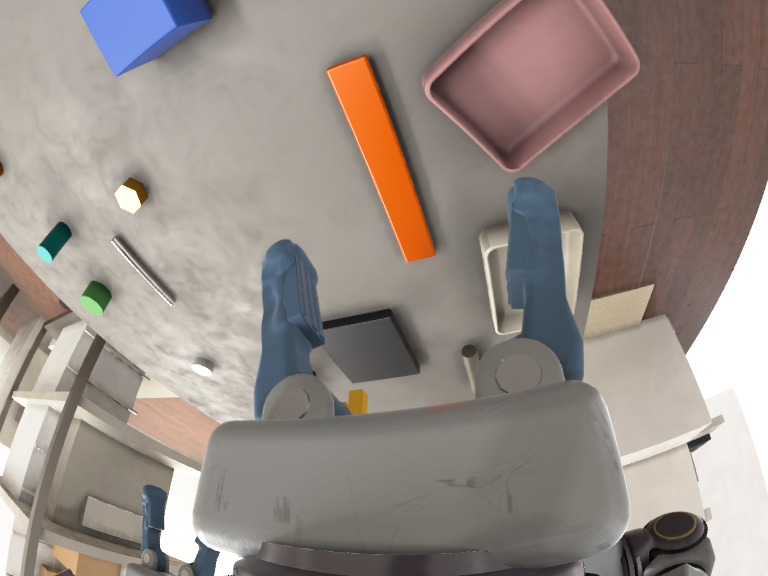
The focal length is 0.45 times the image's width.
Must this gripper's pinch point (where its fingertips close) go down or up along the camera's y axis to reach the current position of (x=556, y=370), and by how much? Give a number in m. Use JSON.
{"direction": "down", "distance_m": 0.036}

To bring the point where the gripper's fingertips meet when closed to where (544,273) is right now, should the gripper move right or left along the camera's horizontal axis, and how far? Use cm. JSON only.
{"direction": "right", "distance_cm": 3.2}

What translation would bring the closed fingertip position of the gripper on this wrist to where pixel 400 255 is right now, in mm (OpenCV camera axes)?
(8, -10, 198)

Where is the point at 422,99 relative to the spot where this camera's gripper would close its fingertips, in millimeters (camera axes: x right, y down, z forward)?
(19, -109, 92)

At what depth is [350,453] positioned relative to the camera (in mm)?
47

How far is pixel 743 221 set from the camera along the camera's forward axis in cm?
105.5

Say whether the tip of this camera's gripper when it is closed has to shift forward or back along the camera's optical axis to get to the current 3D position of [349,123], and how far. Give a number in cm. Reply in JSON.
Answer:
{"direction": "forward", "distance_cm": 9.7}

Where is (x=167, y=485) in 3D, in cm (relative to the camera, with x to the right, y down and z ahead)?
(-104.0, 94.8, 124.5)

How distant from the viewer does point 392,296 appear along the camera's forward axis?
1.182 ft

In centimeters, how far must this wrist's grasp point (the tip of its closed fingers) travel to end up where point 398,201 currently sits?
15.1

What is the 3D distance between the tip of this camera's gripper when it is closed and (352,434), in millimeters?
84

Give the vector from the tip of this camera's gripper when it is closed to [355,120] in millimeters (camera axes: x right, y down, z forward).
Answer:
(-26, -93, 95)

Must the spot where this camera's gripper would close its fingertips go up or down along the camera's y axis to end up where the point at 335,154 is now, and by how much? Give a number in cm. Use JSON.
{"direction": "up", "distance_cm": 8.0}

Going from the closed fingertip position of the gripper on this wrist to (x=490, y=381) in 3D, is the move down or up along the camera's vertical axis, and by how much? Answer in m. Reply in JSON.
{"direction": "down", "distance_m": 0.039}

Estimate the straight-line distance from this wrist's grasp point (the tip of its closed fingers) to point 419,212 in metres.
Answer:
0.157

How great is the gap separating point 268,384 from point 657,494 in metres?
2.219

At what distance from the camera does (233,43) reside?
7.00 inches

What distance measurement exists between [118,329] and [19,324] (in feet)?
10.835

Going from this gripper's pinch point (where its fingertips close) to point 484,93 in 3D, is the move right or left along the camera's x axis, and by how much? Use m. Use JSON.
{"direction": "right", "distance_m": 0.061}

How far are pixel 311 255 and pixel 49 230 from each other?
355mm
